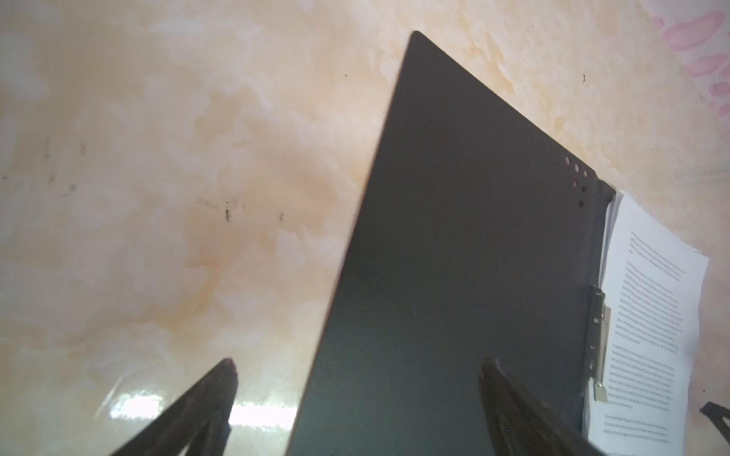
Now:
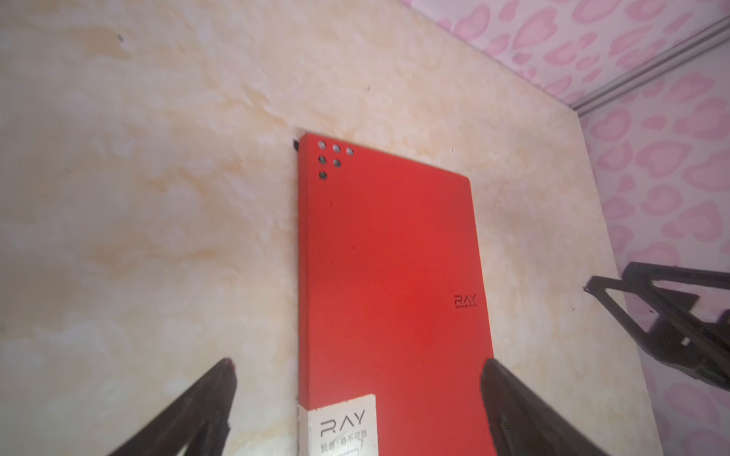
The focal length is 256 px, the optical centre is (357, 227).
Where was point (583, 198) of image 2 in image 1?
out of view
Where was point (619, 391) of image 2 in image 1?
out of view
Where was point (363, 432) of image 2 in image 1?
hidden
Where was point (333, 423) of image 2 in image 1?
hidden
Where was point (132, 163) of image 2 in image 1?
[396, 86]
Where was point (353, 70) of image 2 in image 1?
[576, 50]
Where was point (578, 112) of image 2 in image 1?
out of view
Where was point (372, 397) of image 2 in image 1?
hidden
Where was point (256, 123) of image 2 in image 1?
[491, 81]
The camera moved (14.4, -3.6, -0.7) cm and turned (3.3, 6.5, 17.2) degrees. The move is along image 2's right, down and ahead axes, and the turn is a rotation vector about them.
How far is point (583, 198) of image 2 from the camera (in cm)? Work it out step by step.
In image 1: out of view, so can't triangulate
Estimated depth ≈ 53.8 cm
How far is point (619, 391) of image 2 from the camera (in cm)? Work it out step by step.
In image 1: out of view, so can't triangulate
Estimated depth ≈ 43.3 cm
